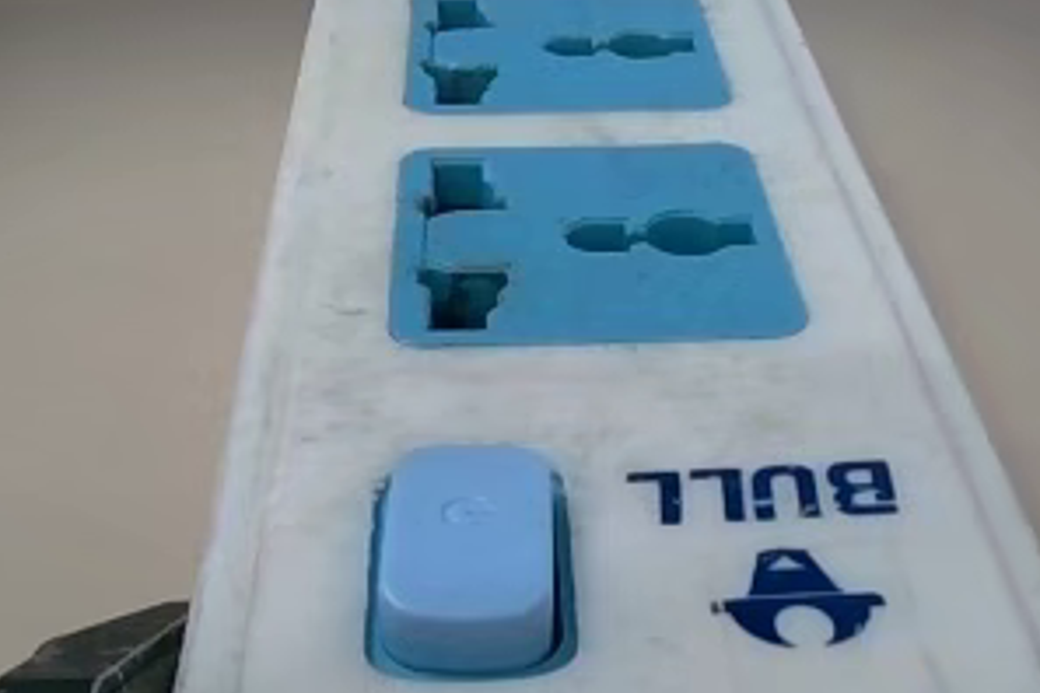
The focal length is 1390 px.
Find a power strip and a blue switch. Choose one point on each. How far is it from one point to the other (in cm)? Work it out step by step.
Power strip: at (639, 673), depth ≈ 7.8 cm
Blue switch: at (467, 579), depth ≈ 7.7 cm
Gap across the image ≈ 1.1 cm
Depth gap = 7.8 − 7.7 = 0.1 cm
Total distance = √(gap across the image² + depth gap²) = √(1.1² + 0.1²) = 1.1 cm
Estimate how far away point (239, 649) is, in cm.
8.0
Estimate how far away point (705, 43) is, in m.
0.14
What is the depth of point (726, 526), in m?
0.09
